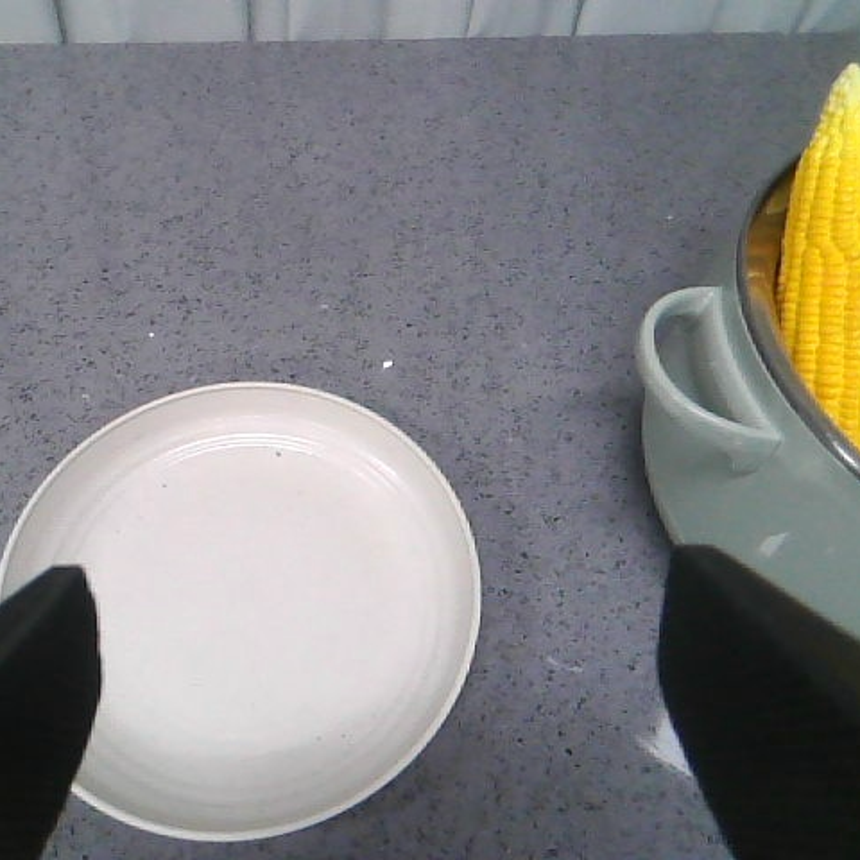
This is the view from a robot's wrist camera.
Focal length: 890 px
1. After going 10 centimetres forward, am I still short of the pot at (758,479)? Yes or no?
Yes.
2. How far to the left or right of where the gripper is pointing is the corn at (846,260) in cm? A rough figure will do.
18 centimetres to the right, approximately.
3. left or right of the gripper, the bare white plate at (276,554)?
I'd say left.
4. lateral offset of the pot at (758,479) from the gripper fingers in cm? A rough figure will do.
14 centimetres to the right or so.
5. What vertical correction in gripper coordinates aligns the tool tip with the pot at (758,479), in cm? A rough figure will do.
In the tool frame, the vertical correction needed to align with the pot at (758,479) is 7 centimetres down.
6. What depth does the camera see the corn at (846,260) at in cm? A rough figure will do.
Close to 33 centimetres.
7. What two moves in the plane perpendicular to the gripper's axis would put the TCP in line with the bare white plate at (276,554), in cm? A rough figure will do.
It's 4 centimetres to the left and 14 centimetres down in the gripper's frame.
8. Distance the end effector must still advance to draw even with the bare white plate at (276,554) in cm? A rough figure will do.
The bare white plate at (276,554): 24 centimetres.
